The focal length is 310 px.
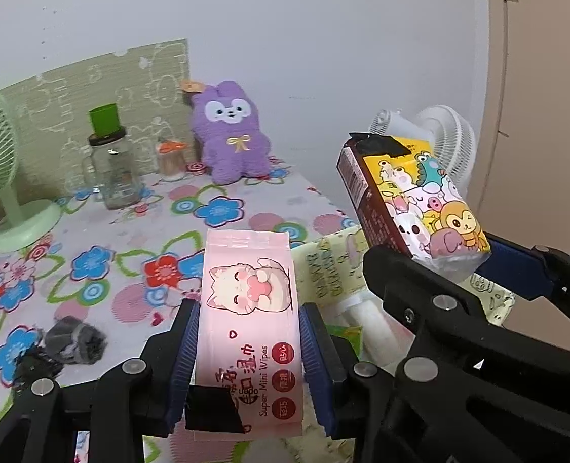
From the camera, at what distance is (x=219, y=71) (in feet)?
1.93

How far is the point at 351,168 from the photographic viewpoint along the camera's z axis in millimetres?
136

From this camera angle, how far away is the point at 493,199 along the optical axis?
1017 mm

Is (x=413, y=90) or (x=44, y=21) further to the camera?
(x=413, y=90)

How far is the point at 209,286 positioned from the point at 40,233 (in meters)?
0.52

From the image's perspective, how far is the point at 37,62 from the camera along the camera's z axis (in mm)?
399

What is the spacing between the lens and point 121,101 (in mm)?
531

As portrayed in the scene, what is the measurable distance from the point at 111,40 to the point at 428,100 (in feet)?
2.97

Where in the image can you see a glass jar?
(114, 174)

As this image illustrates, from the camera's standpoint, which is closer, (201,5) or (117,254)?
(117,254)

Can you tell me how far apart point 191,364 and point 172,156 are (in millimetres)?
538

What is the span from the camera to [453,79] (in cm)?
87.0

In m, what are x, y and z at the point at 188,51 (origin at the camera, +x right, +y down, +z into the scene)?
(-0.188, -0.370, 0.539)

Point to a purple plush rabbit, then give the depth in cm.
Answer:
[233,138], 55.0 cm

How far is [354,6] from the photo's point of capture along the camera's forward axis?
62.1 cm

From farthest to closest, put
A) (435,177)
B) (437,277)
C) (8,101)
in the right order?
(8,101), (435,177), (437,277)

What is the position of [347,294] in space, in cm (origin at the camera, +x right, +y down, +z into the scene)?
(6.3, 6.2, 30.2)

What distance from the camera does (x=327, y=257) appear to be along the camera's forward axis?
0.27m

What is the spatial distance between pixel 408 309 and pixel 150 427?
77 millimetres
